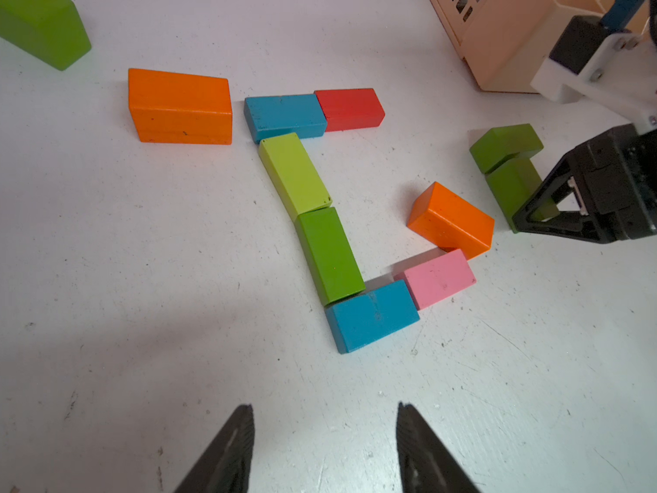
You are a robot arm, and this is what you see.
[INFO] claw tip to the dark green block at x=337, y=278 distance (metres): 0.105
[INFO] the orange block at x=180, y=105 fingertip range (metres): 0.186
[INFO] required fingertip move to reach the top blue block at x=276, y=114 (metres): left: 0.035, then up: 0.078, then forward: 0.181
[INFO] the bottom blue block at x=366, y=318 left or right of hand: right
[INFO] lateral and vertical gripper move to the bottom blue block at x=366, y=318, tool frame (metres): right: 0.028, then down: 0.030
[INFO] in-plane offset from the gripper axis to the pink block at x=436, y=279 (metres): right: 0.084, then down: 0.024
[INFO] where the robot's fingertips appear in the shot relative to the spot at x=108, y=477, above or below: above
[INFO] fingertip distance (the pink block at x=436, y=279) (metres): 0.151
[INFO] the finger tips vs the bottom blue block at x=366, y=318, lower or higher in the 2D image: lower
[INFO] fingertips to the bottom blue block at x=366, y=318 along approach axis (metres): 0.089
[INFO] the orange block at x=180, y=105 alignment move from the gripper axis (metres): left: 0.089, then up: 0.084
